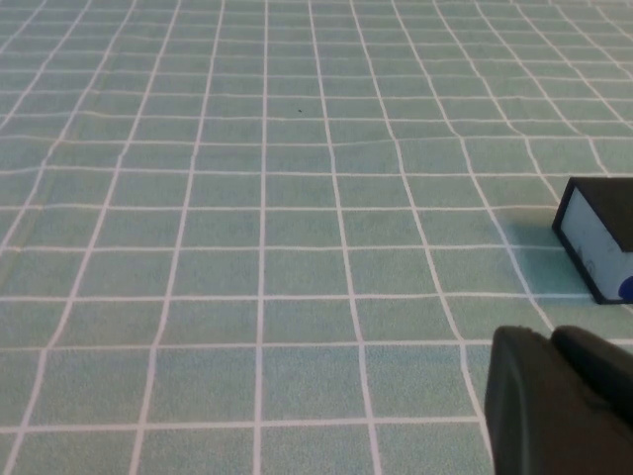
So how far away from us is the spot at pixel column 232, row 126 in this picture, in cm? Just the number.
46.0
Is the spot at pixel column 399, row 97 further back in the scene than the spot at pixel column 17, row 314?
Yes
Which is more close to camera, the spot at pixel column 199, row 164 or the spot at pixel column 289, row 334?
spot at pixel column 289, row 334
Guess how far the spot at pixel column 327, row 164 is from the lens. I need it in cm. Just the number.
42.0
